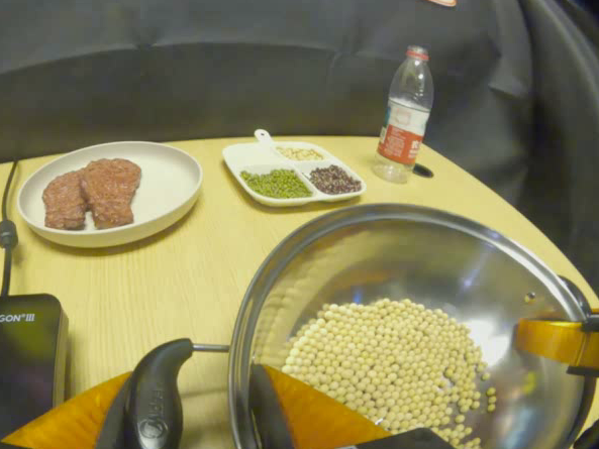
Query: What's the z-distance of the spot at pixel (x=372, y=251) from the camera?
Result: Close to 25.0 centimeters.
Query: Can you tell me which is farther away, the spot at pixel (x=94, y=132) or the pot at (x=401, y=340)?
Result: The more distant is the spot at pixel (x=94, y=132).
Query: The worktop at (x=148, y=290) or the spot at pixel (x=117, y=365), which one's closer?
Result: The spot at pixel (x=117, y=365) is nearer the lens.
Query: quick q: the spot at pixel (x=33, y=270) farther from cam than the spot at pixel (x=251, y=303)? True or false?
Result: true
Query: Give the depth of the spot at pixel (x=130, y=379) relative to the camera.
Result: The depth is 10.3 centimeters.
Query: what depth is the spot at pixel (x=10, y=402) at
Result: 8.5 centimeters.
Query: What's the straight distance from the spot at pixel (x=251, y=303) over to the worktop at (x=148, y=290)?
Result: Close to 12.8 centimeters.
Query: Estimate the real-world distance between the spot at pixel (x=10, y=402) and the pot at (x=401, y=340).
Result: It comes to 26.2 centimeters.
